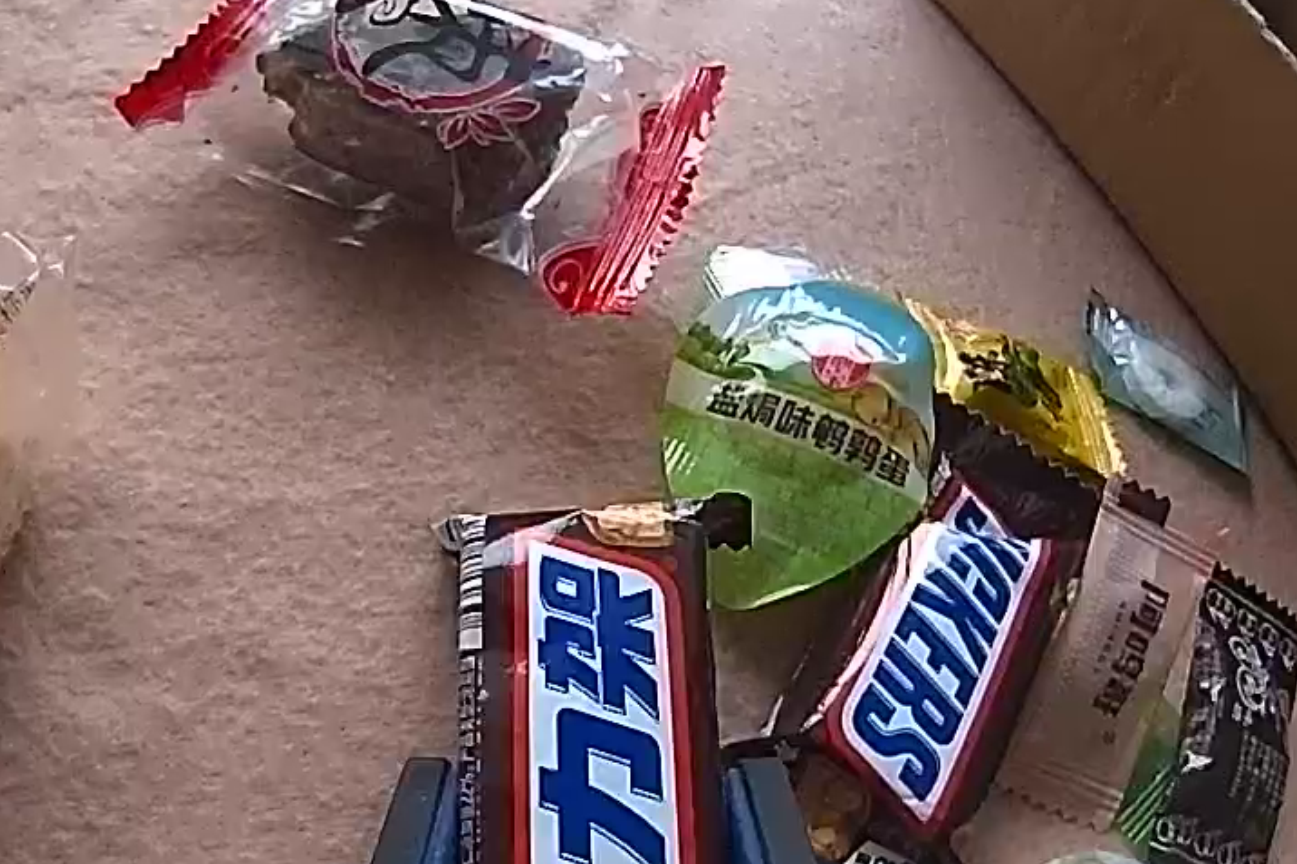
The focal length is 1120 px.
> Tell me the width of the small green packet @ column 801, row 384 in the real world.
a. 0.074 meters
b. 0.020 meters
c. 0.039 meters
c.
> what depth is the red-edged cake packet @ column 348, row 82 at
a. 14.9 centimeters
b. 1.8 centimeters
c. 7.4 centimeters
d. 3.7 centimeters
a.
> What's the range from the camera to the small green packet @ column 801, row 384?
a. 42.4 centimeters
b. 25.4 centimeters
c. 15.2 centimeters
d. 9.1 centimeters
c.
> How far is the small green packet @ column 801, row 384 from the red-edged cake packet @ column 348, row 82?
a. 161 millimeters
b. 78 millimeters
b.
